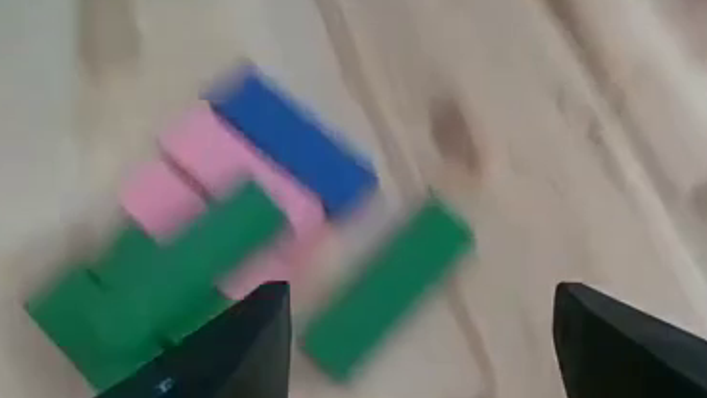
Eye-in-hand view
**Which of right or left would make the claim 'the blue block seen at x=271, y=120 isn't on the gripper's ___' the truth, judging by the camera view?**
Right

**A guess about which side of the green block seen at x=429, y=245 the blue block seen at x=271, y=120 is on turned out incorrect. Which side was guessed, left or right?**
Right

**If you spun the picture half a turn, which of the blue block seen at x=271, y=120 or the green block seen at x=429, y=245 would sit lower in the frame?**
The blue block

